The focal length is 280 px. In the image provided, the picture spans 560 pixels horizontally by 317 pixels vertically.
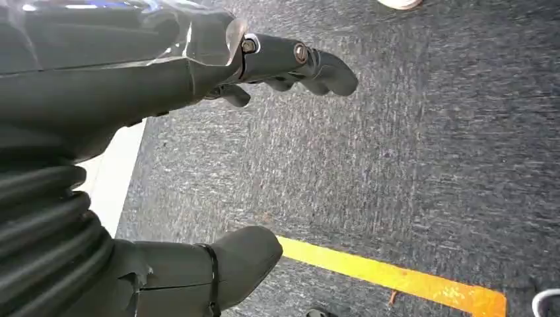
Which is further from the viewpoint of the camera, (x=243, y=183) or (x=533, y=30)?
(x=243, y=183)

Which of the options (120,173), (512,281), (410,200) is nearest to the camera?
(512,281)

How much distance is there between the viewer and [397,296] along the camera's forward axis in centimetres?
53.6

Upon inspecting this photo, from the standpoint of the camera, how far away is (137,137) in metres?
1.132

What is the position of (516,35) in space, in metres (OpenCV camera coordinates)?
(0.438, -0.236, 0.530)

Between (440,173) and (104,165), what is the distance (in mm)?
1115

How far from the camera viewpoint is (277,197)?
73.3 centimetres

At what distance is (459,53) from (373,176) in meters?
0.305

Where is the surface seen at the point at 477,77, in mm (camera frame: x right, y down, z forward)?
(376, -161, 547)

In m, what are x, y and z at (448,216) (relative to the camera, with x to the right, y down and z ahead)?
(0.304, 0.104, 0.520)

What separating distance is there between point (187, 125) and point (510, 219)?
0.918 m

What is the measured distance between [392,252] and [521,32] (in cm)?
48.4

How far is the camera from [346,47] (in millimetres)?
725

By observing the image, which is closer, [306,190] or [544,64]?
[544,64]

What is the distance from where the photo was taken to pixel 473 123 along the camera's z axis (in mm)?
534

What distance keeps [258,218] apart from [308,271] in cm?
19.1

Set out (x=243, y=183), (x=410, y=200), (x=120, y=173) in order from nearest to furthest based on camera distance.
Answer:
(x=410, y=200) → (x=243, y=183) → (x=120, y=173)

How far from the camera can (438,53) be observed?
0.598 m

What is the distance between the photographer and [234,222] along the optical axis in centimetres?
78.9

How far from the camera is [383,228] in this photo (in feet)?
1.895

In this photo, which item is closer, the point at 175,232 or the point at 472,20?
the point at 472,20

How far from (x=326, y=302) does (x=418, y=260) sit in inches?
8.44

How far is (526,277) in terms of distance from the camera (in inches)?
17.51
